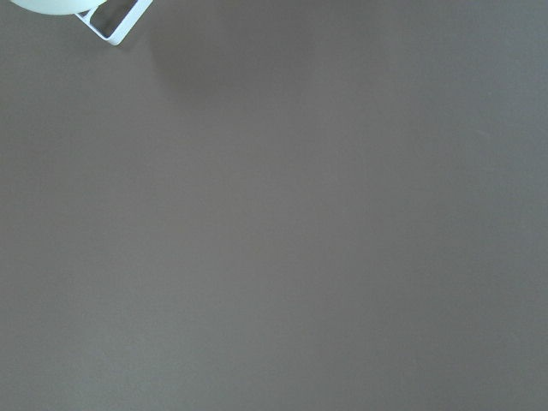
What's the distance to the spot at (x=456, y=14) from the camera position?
~30.4 centimeters
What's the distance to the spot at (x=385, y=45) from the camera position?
~31.0 centimeters
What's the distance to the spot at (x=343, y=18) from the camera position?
~31.1 centimeters
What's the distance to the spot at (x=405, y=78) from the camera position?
~31.1 centimeters
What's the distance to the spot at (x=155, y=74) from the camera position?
~32.6 centimeters
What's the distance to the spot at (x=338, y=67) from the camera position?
~31.4 centimeters
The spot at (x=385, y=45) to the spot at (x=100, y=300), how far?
~31.8 centimeters
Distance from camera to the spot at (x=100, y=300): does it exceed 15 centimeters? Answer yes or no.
yes
